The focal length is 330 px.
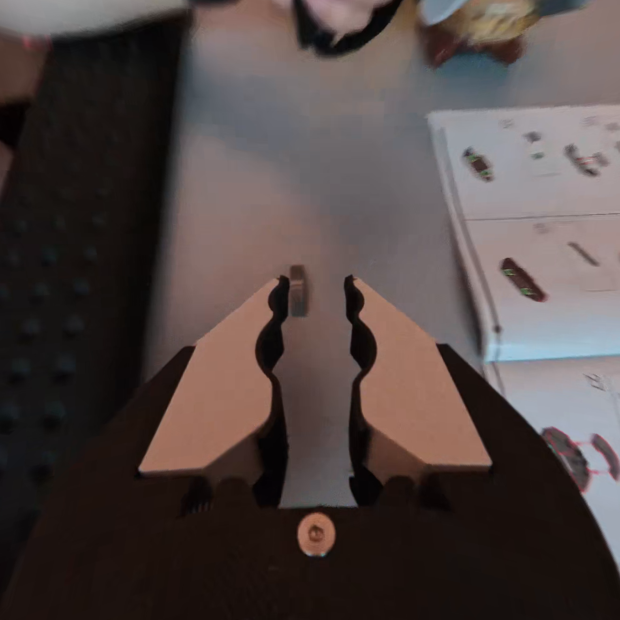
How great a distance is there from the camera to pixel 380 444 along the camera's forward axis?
6.8 cm

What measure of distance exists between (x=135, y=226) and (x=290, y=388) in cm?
13.4

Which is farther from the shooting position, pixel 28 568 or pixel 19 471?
pixel 19 471

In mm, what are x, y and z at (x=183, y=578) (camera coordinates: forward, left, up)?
(47, 18, -37)

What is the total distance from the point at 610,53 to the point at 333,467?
1.295ft

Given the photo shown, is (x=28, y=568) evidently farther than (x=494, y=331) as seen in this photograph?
No

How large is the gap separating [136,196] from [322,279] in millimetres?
126

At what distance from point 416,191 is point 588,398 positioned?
162 mm

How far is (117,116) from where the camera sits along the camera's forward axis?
0.742 feet

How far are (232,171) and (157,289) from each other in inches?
3.88

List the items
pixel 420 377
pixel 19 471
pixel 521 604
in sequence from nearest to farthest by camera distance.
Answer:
pixel 521 604, pixel 420 377, pixel 19 471

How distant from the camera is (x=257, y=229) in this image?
21.9 cm

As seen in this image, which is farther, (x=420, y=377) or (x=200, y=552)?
(x=420, y=377)

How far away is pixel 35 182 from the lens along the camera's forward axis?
0.688ft

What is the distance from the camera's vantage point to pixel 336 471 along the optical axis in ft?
0.560

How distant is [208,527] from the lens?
0.170 feet

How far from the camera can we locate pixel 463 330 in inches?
7.56

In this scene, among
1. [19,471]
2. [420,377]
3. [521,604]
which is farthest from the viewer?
[19,471]

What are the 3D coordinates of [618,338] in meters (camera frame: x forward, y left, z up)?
(0.179, -0.176, -0.016)

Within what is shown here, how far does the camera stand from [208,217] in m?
0.223

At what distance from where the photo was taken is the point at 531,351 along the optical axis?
0.594 ft

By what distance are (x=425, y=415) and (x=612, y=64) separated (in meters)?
0.371

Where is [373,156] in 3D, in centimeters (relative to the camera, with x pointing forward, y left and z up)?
(23.6, -4.7, 11.2)
